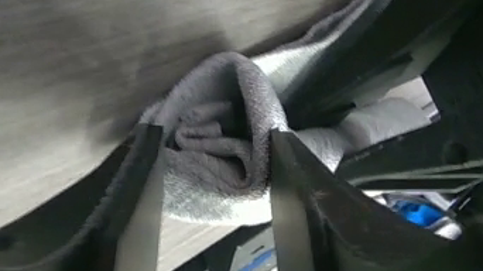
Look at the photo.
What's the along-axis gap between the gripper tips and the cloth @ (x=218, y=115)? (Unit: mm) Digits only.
18
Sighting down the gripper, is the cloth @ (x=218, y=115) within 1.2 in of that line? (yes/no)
yes
